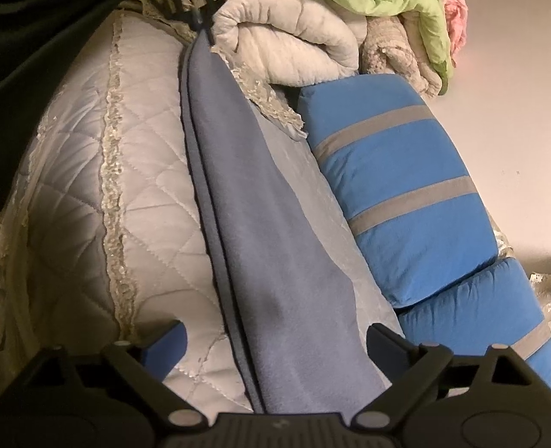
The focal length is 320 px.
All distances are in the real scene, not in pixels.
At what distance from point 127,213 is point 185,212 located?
0.141 feet

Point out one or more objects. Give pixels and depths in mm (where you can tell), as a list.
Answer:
- dark sleeve [22, 66]
- pale wall [538, 87]
- rolled white duvet [292, 40]: 660 mm
- cloth [280, 238]: 264 mm
- bed [65, 165]: 189 mm

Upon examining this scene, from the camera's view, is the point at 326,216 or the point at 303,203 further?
the point at 326,216

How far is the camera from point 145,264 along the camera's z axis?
0.165 metres

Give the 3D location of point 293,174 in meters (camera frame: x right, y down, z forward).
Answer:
(0.031, -0.083, 0.538)

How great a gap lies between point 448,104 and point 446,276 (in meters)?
0.805

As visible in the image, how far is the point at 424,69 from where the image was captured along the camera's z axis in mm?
903

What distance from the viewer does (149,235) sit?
0.179 metres

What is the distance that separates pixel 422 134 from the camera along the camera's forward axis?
688 mm

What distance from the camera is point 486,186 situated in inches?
35.72

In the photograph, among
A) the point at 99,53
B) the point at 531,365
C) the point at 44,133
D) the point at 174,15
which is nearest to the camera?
the point at 44,133

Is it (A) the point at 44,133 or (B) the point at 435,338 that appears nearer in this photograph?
(A) the point at 44,133

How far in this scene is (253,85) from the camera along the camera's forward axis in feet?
1.956

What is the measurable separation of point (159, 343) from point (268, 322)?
0.329 feet

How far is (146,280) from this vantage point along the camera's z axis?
0.160 meters

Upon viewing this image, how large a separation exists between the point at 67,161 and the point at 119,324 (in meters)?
0.131

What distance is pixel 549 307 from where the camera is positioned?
0.547 meters

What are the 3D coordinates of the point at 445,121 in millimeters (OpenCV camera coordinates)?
(637, -402, 1046)
